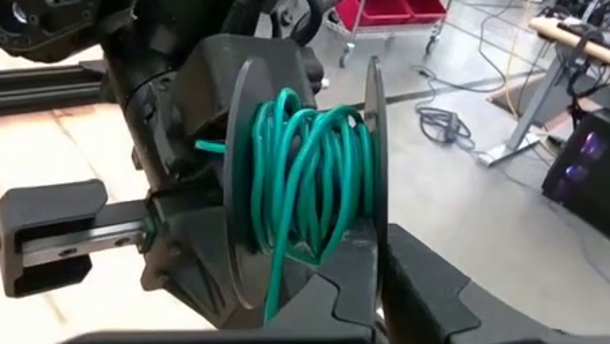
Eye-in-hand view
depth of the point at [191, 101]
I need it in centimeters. Depth: 19.4 cm.
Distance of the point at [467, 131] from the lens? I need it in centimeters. The depth is 256.7 cm.
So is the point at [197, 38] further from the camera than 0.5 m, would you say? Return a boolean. false
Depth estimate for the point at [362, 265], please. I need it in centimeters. Roughly 7.9 cm.
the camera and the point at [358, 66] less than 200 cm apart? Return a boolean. false
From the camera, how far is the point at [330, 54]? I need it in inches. It's about 120.3 in away.
